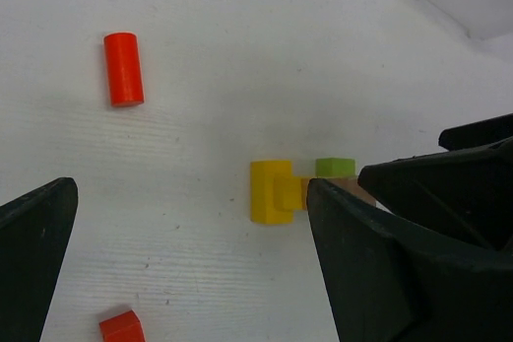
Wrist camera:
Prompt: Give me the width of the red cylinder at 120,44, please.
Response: 0.9 inches.

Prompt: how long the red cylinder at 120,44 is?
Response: 2.1 inches.

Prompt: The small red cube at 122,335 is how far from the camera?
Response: 9.9 inches.

